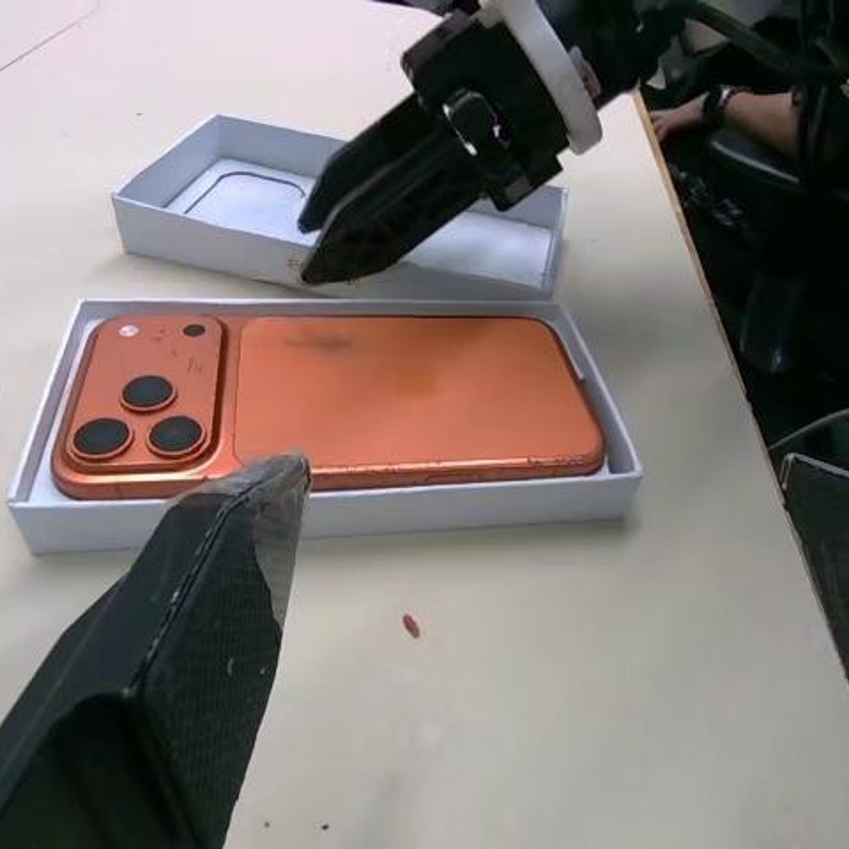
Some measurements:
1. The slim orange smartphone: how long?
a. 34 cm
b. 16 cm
b
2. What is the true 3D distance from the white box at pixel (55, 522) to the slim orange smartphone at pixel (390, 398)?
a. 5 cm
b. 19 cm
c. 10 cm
c
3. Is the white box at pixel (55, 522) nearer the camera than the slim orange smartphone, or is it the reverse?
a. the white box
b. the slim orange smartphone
a
